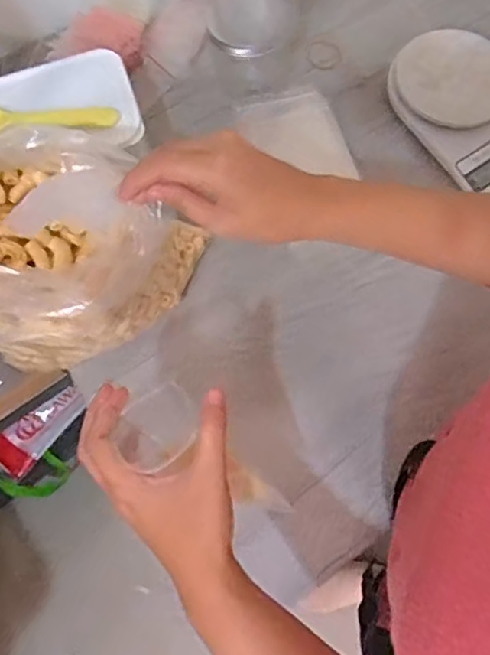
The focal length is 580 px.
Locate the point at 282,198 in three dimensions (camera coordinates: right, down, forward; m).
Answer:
(0.024, -0.081, 0.347)

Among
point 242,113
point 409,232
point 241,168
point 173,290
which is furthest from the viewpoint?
point 242,113

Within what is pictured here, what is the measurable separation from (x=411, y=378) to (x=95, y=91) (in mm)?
431

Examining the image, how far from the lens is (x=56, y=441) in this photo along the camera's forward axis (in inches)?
50.12

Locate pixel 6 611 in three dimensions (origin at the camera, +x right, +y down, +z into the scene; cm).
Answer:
(-48.2, 56.0, 138.4)

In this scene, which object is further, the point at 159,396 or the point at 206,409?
the point at 159,396

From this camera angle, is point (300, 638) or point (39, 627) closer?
point (300, 638)

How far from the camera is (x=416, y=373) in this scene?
57.0cm

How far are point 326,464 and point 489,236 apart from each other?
0.285 meters

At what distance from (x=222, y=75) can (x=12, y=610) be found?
1.218 metres

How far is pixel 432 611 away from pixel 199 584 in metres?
0.145

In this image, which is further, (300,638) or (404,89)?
(404,89)

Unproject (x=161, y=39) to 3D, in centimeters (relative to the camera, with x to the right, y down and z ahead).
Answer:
(-10.5, -36.1, 67.6)

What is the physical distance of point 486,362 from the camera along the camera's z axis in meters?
0.552

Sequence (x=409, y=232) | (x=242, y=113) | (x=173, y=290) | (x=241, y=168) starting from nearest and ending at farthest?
1. (x=241, y=168)
2. (x=409, y=232)
3. (x=173, y=290)
4. (x=242, y=113)

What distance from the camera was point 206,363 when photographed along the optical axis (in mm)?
595

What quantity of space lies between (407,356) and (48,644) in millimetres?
1161

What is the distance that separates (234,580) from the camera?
14.77 inches

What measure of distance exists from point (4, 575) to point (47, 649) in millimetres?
174

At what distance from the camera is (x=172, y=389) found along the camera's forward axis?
23.00 inches

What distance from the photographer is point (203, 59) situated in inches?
25.78

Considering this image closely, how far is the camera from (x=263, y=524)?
1.809 feet

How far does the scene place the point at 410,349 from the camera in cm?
58.0
